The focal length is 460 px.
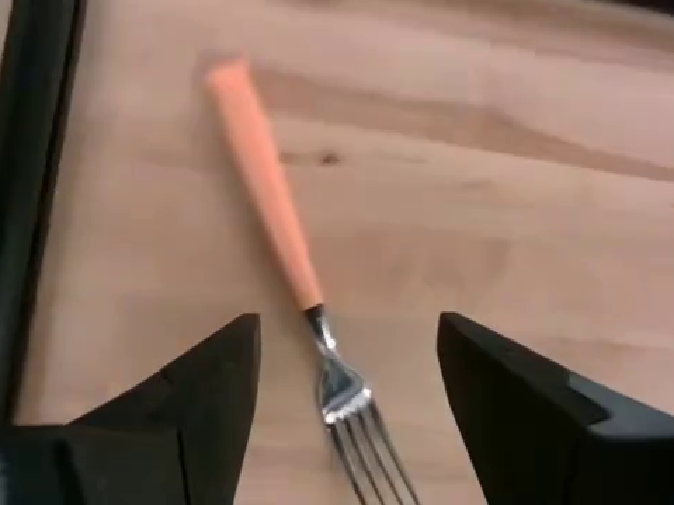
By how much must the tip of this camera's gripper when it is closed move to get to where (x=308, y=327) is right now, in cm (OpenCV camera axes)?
(-1.7, 1.3, 9.2)

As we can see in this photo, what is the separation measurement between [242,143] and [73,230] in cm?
8.0

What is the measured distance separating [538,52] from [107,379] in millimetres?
260

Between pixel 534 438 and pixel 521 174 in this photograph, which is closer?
pixel 534 438

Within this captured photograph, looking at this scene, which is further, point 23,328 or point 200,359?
point 23,328

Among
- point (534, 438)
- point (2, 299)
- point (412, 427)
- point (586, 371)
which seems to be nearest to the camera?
point (534, 438)

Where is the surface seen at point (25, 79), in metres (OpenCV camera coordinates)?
(-0.129, -0.072, 0.181)

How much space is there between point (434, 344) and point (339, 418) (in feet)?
0.183

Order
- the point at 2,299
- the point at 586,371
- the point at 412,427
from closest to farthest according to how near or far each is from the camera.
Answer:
1. the point at 2,299
2. the point at 412,427
3. the point at 586,371

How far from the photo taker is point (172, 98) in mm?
198

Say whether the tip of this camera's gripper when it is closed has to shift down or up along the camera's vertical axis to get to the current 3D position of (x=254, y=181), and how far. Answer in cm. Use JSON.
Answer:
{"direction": "up", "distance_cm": 5.2}

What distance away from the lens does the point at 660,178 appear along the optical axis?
0.820 feet

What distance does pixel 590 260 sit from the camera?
0.775 feet

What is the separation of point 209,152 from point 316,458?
143 mm

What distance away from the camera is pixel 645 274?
242 millimetres

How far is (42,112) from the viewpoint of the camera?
7.15 inches

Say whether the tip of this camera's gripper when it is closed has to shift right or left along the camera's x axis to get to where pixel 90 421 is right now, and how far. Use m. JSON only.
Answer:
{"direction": "left", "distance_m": 0.037}

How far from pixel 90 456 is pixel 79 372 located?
16.9cm

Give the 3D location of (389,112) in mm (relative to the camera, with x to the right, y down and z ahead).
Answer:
(25, -67, 219)

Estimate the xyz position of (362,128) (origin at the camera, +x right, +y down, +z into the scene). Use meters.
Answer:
(0.012, -0.059, 0.216)

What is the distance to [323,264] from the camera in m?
0.206

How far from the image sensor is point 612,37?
25.1cm

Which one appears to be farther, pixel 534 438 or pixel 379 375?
pixel 379 375

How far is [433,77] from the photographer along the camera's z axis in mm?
226

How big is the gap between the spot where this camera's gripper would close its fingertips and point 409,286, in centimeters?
10.8

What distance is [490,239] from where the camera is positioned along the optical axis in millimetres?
225

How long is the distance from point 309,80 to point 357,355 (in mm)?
129
